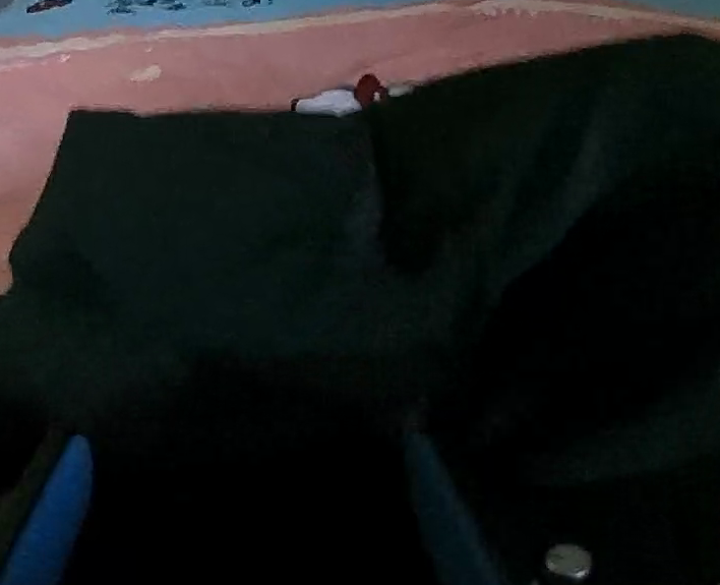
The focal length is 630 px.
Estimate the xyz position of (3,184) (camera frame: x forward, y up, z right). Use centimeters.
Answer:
(38.9, 7.8, -25.3)

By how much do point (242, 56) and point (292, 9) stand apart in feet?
0.69

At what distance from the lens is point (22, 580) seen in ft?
0.24

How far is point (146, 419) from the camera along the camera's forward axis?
12.6 centimetres

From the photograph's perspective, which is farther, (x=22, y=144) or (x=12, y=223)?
(x=22, y=144)

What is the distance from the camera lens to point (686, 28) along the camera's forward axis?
0.76 meters

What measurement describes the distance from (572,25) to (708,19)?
1.063 ft

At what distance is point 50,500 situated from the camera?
0.09 m

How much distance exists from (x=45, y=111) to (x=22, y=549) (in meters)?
0.52

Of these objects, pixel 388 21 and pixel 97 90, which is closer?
pixel 97 90

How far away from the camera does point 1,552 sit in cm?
7.0

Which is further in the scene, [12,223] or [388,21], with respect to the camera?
[388,21]

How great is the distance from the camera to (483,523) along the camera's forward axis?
88mm

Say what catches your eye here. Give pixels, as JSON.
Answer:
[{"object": "large black garment", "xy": [359, 222]}]

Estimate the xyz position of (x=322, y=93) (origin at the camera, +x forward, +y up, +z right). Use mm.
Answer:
(527, 174, -29)

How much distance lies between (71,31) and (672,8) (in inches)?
35.55

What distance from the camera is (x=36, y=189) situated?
0.38 m

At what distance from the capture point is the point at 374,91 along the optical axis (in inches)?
21.00
